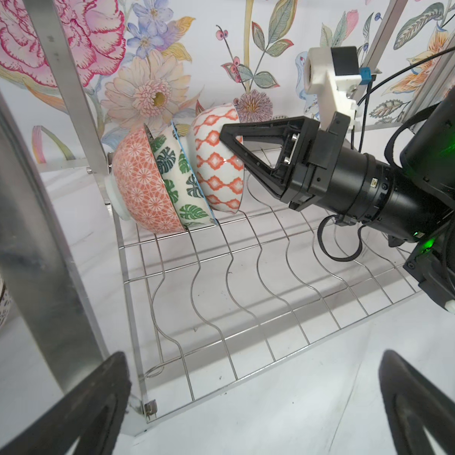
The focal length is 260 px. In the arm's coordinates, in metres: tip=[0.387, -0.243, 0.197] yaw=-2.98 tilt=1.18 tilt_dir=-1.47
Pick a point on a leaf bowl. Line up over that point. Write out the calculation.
Leaf bowl: pixel (176, 185)
Going straight down, the gripper lands at: (220, 422)
Gap right in the picture ≈ -0.063 m
Gap up in the picture ≈ 0.163 m
Picture right, in the arm's axes = (cos(yaw), sin(yaw)) = (cos(-2.98), sin(-2.98)) = (-0.987, -0.161)
Picture up, in the arm's axes = (-sin(yaw), cos(yaw)) = (0.161, -0.987)
Move = gap right × picture right + gap up × picture up = -0.063 × (-0.987, -0.161) + 0.163 × (0.161, -0.987) = (0.088, -0.151) m
New position = tip + move = (0.387, -0.243) + (0.088, -0.151) = (0.475, -0.394) m
Distance to move = √(0.088² + (-0.151)²) = 0.175 m
Already lined up (within 0.02 m)? 0.175 ≥ 0.02, so no
